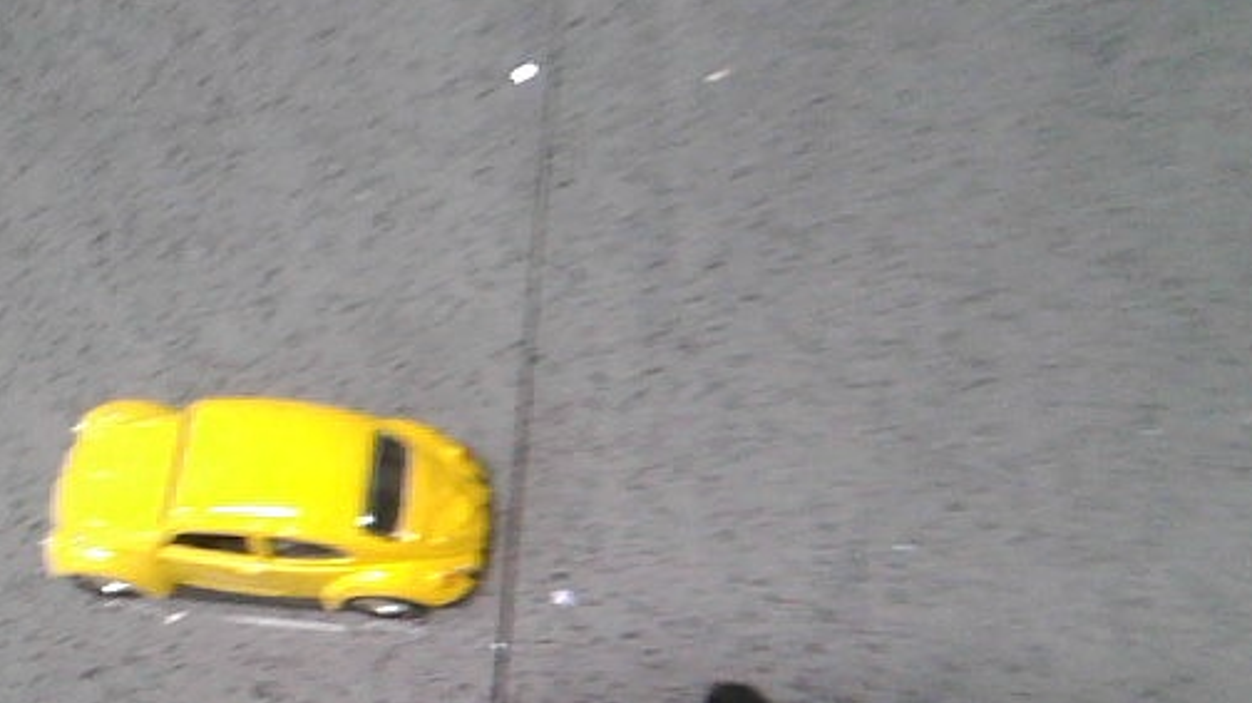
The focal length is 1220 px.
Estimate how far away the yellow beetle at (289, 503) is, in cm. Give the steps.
True span ~ 10.6 cm
Endpoints: (55, 484), (489, 521)
Span in pixels = sqrt((489 - 55)**2 + (521 - 484)**2) = 436 px
Distance = focal length * true span / span in pixels = 1220 * 10.6 / 436 = 29.7 cm
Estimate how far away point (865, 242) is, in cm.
34.3
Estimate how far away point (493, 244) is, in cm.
35.1
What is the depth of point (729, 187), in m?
0.355
